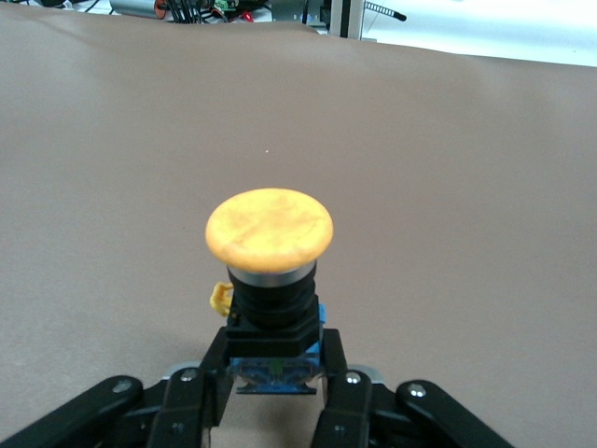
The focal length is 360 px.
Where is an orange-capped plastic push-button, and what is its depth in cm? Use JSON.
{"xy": [264, 231], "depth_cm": 10.4}
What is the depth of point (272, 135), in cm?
34.0
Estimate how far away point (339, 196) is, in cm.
28.0
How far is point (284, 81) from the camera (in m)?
0.42
